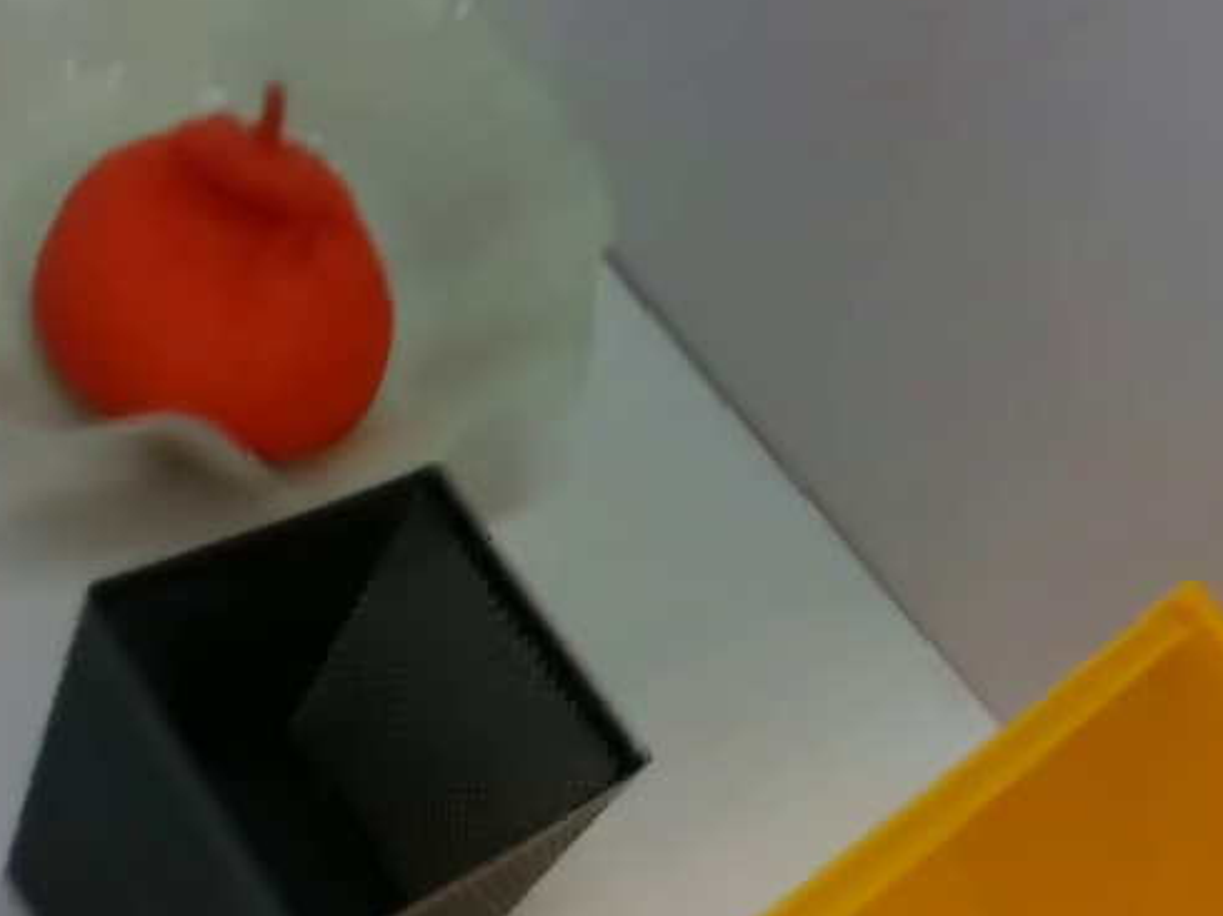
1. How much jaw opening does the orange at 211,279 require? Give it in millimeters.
I'd put it at 84 mm.
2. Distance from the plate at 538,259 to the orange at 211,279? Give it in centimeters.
Roughly 12 cm.
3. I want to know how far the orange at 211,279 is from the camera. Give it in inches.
Approximately 15 in.
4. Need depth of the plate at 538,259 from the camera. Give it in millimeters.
461 mm, roughly.
